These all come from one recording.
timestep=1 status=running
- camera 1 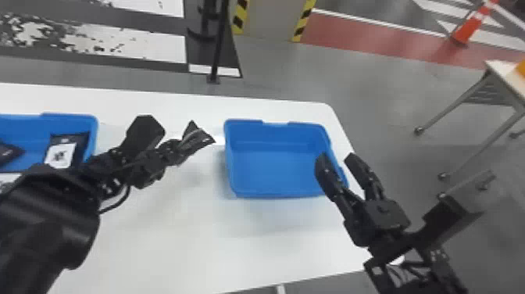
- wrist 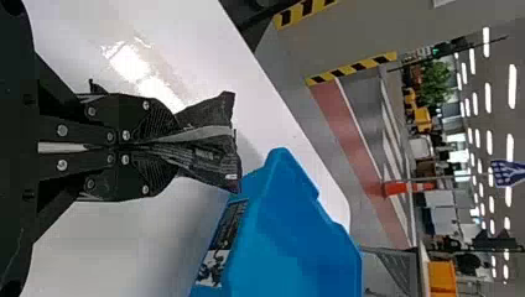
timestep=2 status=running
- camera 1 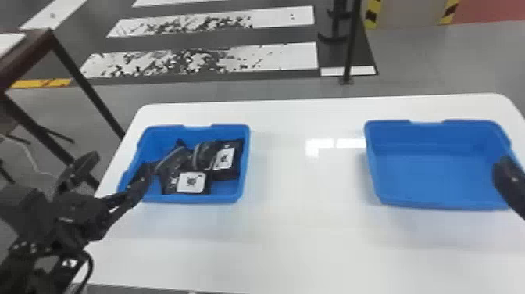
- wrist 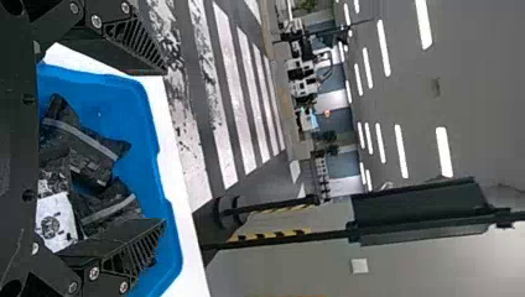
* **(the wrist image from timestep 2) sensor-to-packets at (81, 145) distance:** 33.8 cm.
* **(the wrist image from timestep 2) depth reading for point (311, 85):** 1003.7 cm.
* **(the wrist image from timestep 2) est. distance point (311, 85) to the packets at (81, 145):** 1017.8 cm.
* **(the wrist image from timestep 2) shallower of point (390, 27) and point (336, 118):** Point (390, 27).
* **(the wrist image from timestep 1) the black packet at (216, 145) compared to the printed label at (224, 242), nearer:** The black packet.
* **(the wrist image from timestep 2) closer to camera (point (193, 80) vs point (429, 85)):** Point (193, 80).
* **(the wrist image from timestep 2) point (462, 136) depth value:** 333.1 cm.
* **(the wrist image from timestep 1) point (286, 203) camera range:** 37.8 cm.
